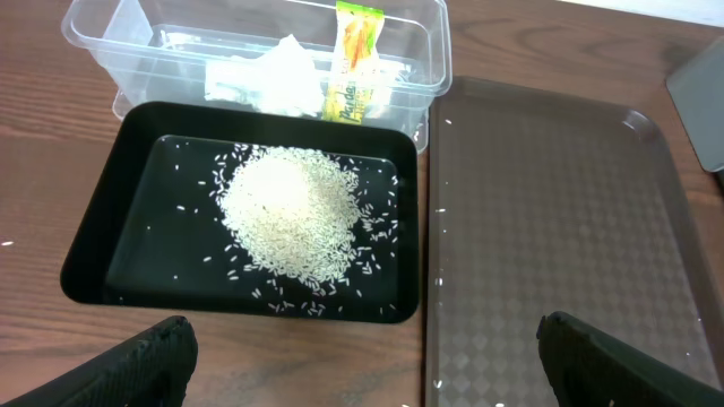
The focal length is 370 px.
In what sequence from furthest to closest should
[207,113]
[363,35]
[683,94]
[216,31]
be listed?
[683,94]
[216,31]
[363,35]
[207,113]

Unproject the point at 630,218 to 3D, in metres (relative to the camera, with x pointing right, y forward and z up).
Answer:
(0.299, 0.409, -0.016)

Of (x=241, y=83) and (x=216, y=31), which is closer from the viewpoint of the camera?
(x=241, y=83)

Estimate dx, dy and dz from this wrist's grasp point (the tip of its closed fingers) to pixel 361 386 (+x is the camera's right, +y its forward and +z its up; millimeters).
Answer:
(-2, 209, -117)

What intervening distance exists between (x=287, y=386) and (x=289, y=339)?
1.40 inches

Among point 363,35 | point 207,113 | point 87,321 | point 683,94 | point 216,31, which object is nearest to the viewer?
point 87,321

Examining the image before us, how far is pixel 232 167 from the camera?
366 mm

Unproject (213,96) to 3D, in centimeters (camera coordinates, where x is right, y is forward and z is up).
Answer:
(-14.3, 34.5, 10.2)

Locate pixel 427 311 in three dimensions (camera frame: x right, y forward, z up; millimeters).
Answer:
(57, 335, -98)

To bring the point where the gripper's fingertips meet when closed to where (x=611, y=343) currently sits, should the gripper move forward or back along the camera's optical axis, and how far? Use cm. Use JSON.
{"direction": "back", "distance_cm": 2.2}

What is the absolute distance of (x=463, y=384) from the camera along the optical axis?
31.1 centimetres

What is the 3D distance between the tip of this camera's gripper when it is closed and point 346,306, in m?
0.237

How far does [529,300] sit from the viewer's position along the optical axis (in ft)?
1.155

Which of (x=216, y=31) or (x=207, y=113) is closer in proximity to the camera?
(x=207, y=113)

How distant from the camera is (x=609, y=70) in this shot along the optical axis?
0.517m

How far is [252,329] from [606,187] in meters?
0.413

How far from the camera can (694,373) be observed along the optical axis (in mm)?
343

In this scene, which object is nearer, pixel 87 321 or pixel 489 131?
pixel 87 321

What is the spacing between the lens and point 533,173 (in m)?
0.417

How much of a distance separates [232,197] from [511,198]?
0.953 ft

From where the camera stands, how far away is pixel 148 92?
348 mm

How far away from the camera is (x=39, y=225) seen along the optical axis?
1.051 feet

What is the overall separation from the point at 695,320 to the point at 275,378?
0.413 metres

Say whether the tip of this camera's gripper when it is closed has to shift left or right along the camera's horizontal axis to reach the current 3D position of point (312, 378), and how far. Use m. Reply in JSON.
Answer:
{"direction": "left", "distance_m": 0.042}

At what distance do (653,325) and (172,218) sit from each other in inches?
18.66

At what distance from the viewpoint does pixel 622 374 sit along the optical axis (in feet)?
0.217

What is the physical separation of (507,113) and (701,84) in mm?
270
